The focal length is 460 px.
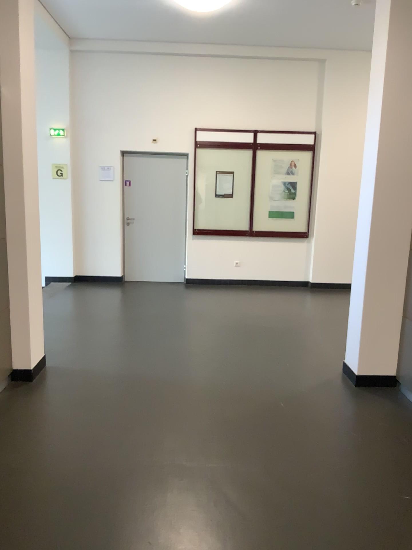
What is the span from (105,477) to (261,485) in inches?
31.4

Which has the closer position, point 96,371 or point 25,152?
point 25,152

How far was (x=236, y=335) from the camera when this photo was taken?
4.69 meters

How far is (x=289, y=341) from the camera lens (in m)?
4.57

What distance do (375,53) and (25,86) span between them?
2485 millimetres

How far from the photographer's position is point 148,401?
320cm

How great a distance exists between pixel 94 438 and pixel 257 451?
955 millimetres

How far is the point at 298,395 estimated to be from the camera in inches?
133

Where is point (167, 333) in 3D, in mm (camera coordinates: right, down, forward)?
(-402, 605, 4680)

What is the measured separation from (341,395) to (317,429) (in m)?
0.60

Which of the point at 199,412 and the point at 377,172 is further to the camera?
the point at 377,172

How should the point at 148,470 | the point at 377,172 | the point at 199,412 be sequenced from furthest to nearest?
the point at 377,172 > the point at 199,412 > the point at 148,470

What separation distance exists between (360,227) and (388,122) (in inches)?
29.9

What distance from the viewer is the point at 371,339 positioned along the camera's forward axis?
3.53 m

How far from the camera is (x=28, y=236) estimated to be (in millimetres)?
3410

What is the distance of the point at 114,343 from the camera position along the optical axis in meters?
4.32

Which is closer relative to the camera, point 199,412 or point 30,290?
point 199,412

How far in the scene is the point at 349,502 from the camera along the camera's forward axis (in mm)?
2225

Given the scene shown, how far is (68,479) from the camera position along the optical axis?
2.32 metres

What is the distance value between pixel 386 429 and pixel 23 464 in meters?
2.17

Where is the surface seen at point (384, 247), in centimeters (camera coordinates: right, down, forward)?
(131, -19, 339)

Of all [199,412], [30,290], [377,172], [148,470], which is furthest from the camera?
[30,290]

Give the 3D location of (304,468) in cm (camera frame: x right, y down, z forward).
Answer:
(53, 105, 249)
